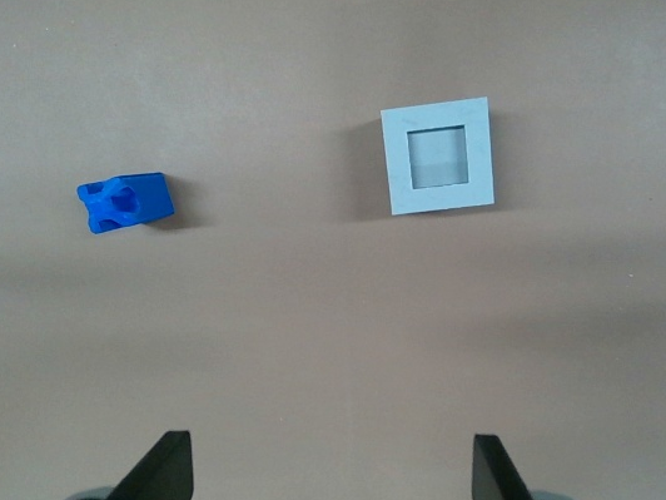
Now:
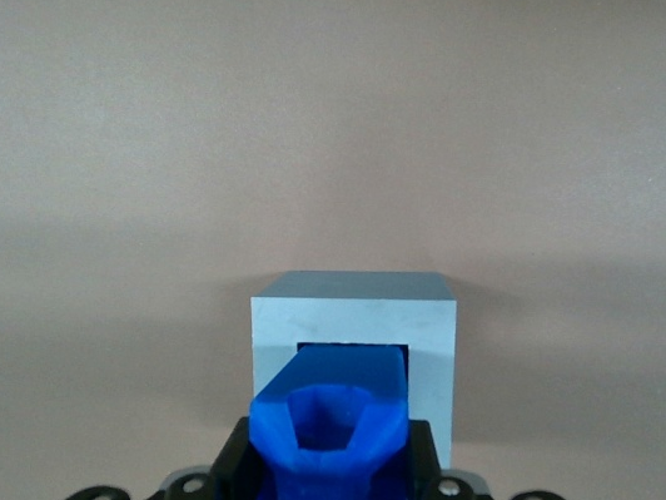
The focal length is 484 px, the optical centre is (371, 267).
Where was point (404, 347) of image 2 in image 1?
[462, 127]
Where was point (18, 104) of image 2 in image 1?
[214, 38]
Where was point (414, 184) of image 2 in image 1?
[453, 53]
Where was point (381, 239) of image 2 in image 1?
[436, 90]
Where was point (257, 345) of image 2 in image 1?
[386, 135]
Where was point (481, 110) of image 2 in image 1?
[487, 2]
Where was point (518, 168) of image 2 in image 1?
[513, 34]
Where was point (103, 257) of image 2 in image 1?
[272, 125]
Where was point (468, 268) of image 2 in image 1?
[490, 100]
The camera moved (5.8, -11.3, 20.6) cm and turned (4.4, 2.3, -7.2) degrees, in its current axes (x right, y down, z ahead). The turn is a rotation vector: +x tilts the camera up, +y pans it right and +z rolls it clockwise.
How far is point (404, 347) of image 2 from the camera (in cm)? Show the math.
Match in image 1: (462, 127)
Lens distortion: small
Corrected for the turn = (462, 127) rotated by (-4.4, -2.3, 7.2) degrees = (455, 178)
Disparity in y = 178 - 347 = -169 px
Pixels from centre = 178 - 267 = -89 px
Depth = (focal length * move down - pixels from centre * move ahead) / disparity = (484 * (-11.3) - (-89) * 20.6) / (-169) = (-5469.2 - (-1833.4)) / (-169) = -3635.8 / (-169) = 21.5 cm
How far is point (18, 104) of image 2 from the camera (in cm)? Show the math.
Match in image 1: (214, 38)
Lens distortion: small
Corrected for the turn = (214, 38) rotated by (-4.4, -2.3, 7.2) degrees = (225, 61)
Disparity in x = 225 - 18 = 207 px
Pixels from centre = 225 - 371 = -146 px
Depth = (focal length * move right - pixels from centre * move ahead) / disparity = (484 * 5.8 - (-146) * 20.6) / 207 = (2807.2 - (-3007.6)) / 207 = 5814.8 / 207 = 28.1 cm
